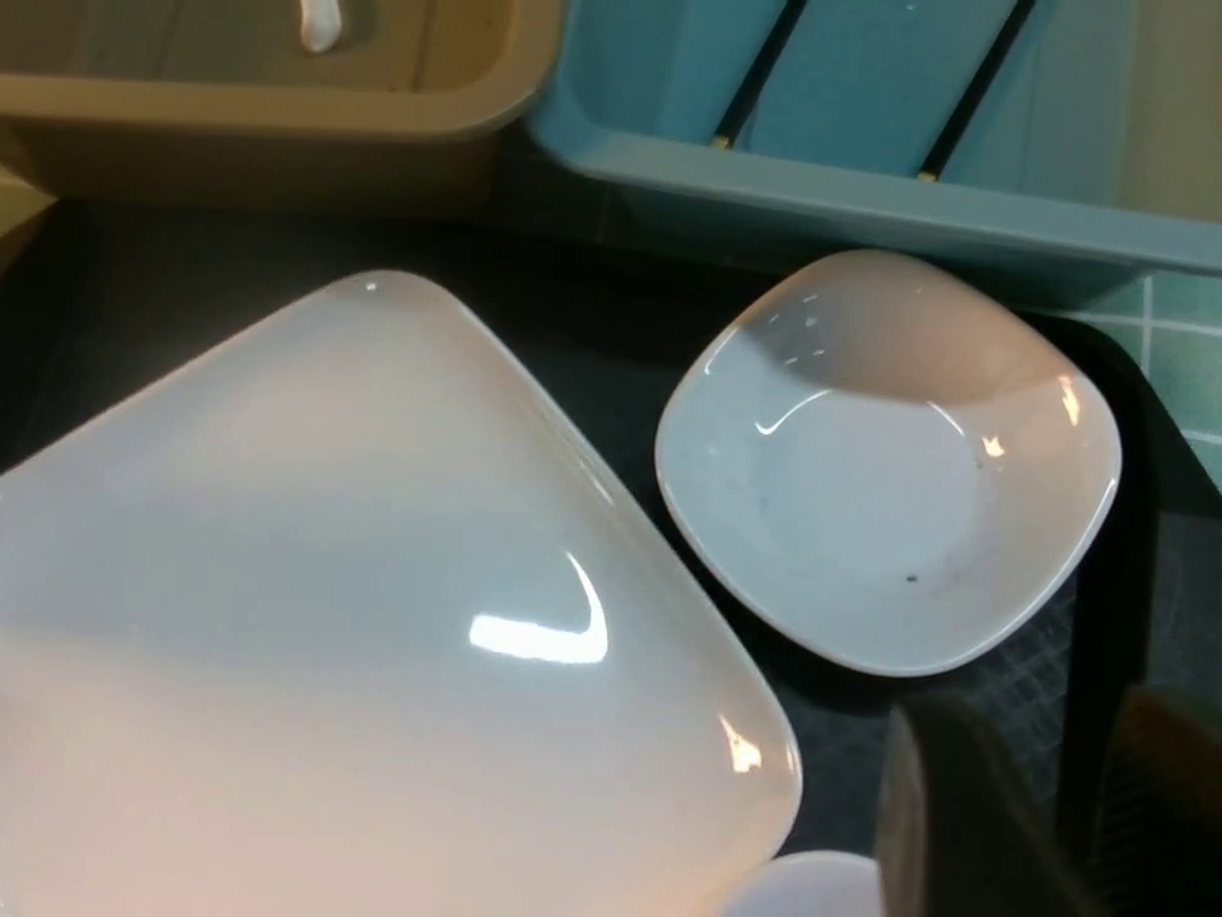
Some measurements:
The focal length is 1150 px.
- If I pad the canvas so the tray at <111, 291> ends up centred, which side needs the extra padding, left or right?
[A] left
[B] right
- A
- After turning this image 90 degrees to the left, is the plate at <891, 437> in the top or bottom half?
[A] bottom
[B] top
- B
